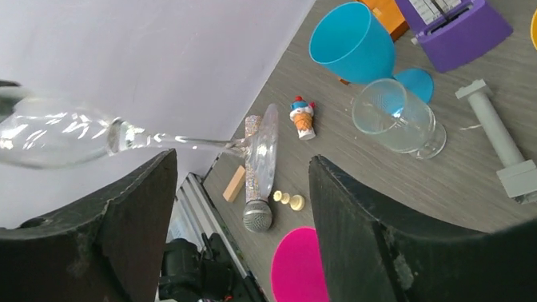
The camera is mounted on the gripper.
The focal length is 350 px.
The blue goblet lies roughly 0.339 metres from the fingertips.
